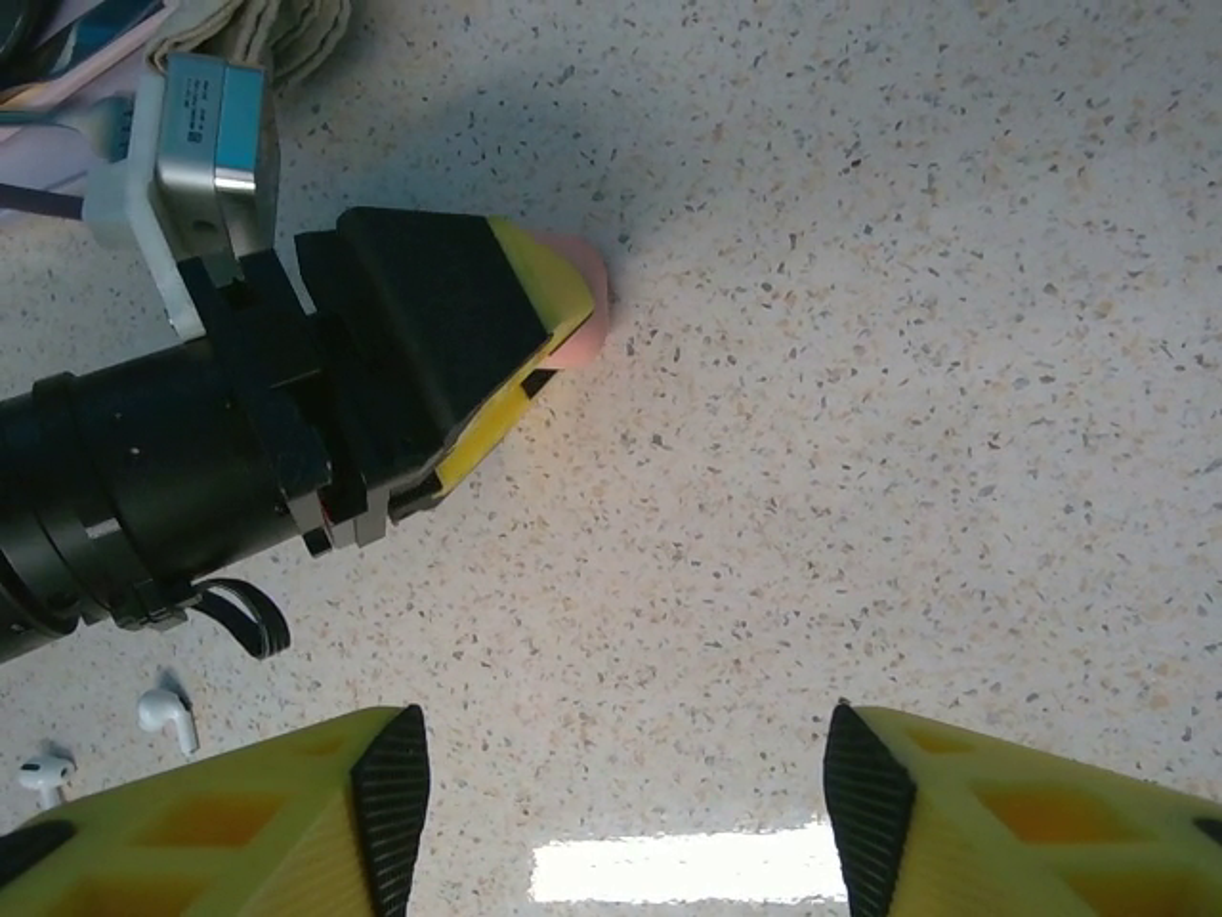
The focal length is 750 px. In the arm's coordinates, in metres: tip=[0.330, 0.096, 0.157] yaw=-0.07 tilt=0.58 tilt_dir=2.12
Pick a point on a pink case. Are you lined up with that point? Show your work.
Pink case: pixel (596, 335)
Going straight down, the gripper lands at: (795, 578)
Error right in the image ≈ -0.060 m
Error up in the image ≈ 0.077 m
Image right, in the arm's axes = (cos(yaw), sin(yaw)) = (cos(-0.07), sin(-0.07)) = (0.998, -0.070)
Image up, in the arm's axes = (-sin(yaw), cos(yaw)) = (0.070, 0.998)
Move = error right × image right + error up × image up = -0.060 × (0.998, -0.070) + 0.077 × (0.070, 0.998) = (-0.054, 0.081) m
Goal = tip + move = (0.330, 0.096) + (-0.054, 0.081) = (0.276, 0.177) m
Length of the move = √((-0.054)² + 0.081²) = 0.097 m
Lined up (within 0.02 m)? 0.097 ≥ 0.02, so no
